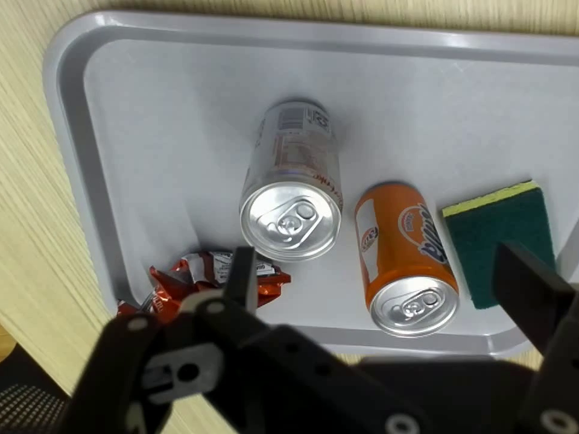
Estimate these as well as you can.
<question>How far does the camera sit from the grey tray @ column 361, row 37?
(1) 56.7 centimeters
(2) 25.8 centimeters</question>
<answer>(2)</answer>
<question>depth of the crumpled red packet @ column 168, row 296 relative to the silver can @ column 298, row 145, how much more
(1) 8.6 centimeters
(2) 16.5 centimeters</question>
<answer>(1)</answer>
<question>I need to know which of the orange soda can @ column 394, row 235 and point column 160, row 217 is farther from the camera.
(1) the orange soda can @ column 394, row 235
(2) point column 160, row 217</question>
<answer>(2)</answer>
<question>Looking at this photo, what's the depth of point column 114, row 84?
(1) 18.8 centimeters
(2) 29.3 centimeters</question>
<answer>(2)</answer>
